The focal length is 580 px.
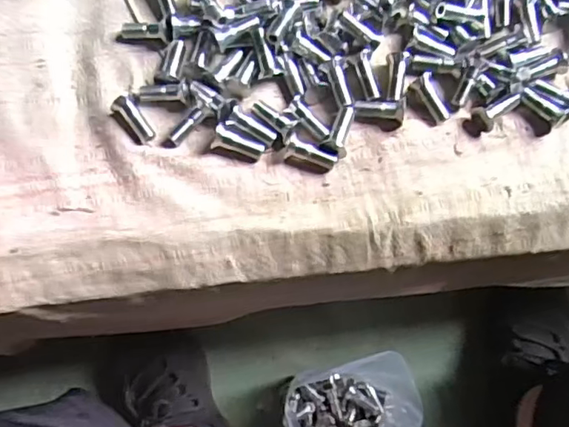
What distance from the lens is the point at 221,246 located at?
0.382 meters

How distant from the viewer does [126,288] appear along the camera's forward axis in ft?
1.280

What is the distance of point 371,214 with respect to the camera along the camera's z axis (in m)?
0.390

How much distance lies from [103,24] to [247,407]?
0.423 m

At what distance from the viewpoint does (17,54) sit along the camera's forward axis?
1.403 ft

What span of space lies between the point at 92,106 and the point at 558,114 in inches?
12.99

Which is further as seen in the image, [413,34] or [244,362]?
[244,362]

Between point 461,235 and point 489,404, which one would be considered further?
point 489,404

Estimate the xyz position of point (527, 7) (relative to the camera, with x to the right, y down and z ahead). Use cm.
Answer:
(18.1, -15.3, 43.2)

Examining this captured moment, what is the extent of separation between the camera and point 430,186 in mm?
396

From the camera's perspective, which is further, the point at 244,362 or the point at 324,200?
the point at 244,362

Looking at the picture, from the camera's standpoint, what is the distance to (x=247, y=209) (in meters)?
0.392

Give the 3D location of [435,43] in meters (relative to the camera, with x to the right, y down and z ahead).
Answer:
(0.109, -0.123, 0.418)

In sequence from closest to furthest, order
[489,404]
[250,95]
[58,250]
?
[58,250], [250,95], [489,404]

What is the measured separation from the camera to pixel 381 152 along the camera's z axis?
40.2 cm

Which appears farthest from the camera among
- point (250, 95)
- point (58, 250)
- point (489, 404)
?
point (489, 404)

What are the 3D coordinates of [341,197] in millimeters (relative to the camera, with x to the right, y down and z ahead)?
(39, -11, 393)

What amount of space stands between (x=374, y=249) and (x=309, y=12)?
0.591ft

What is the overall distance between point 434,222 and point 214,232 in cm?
14.8

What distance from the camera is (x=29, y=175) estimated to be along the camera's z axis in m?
0.397

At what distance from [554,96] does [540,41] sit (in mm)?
47

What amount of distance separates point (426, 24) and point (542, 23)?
0.088 meters

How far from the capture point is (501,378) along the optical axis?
62.3cm
